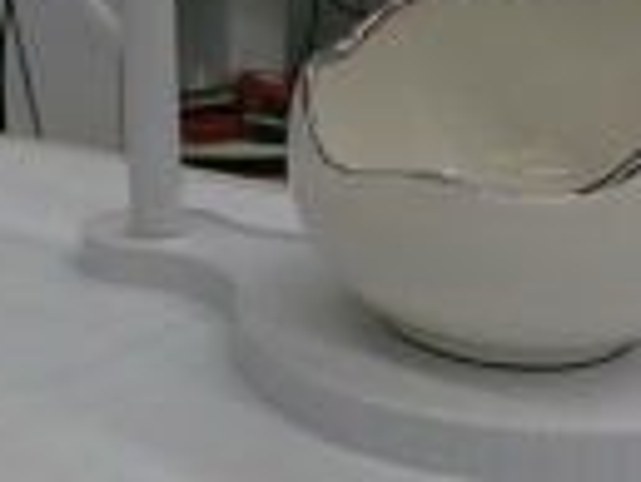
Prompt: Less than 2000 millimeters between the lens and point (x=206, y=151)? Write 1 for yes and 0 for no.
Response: 0

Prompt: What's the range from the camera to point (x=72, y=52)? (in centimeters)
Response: 258.3

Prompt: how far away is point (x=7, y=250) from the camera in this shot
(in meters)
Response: 0.430

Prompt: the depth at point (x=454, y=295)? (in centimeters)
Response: 28.3

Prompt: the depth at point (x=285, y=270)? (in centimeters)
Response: 37.6

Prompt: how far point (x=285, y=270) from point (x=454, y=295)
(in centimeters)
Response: 10.4

